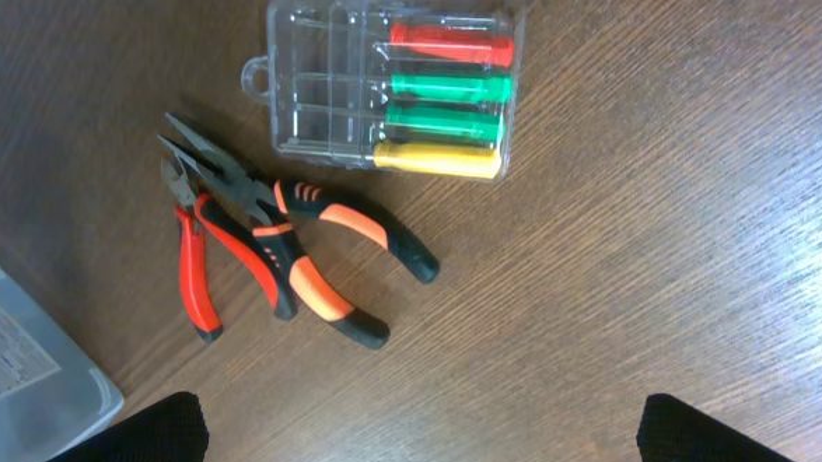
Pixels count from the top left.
- Robot, how far are your fingertips from the pliers at <270, 202>?
- 16.6 centimeters
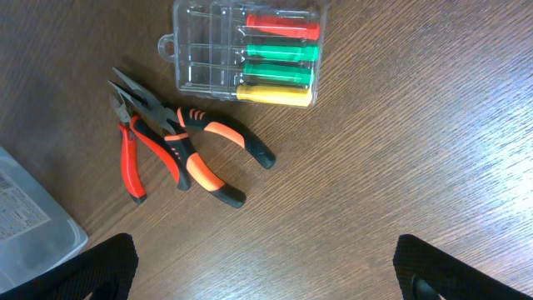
- Robot, how far are your fingertips from the pliers at <187, 117>?
- 15.7 centimeters
